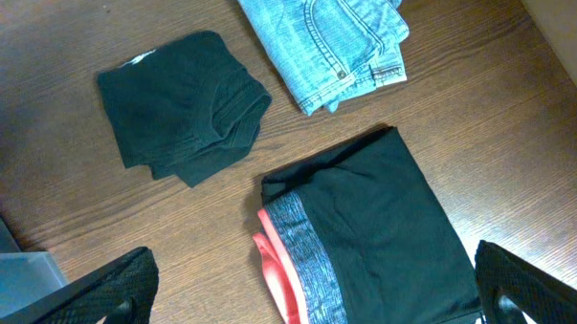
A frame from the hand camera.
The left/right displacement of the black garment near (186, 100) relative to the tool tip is 13 centimeters to the left.
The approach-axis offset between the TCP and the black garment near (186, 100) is 26 centimeters.
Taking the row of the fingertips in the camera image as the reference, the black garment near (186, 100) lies above it.
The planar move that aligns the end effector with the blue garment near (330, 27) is 3 centimeters to the right and 5 centimeters up.
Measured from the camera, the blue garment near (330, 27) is 35 centimeters away.
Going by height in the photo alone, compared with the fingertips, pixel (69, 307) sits lower.
